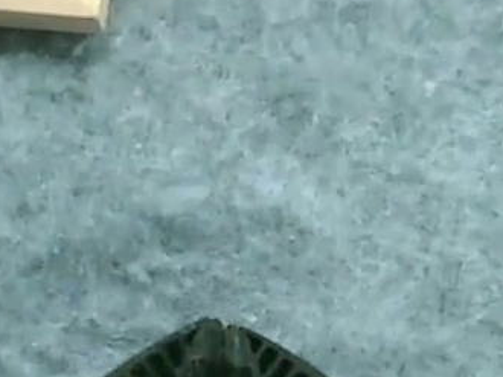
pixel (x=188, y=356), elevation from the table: 2 cm
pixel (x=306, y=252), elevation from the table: 0 cm
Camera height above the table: 14 cm
